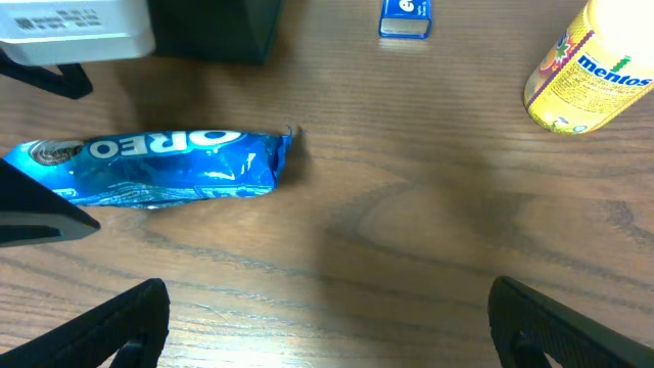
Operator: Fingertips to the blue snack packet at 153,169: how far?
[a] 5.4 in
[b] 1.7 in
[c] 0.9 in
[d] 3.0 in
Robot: a
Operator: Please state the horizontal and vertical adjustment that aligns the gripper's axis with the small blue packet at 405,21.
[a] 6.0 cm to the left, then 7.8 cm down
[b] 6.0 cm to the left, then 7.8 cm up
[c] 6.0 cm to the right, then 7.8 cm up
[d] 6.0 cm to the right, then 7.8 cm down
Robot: c
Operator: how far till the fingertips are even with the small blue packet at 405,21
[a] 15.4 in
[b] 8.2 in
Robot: b
